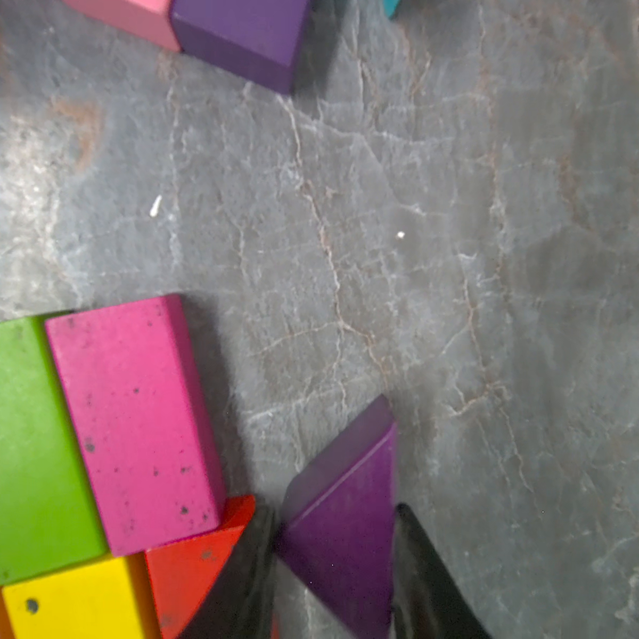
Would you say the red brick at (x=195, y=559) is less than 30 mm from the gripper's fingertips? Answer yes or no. no
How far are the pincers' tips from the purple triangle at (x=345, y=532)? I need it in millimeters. 11
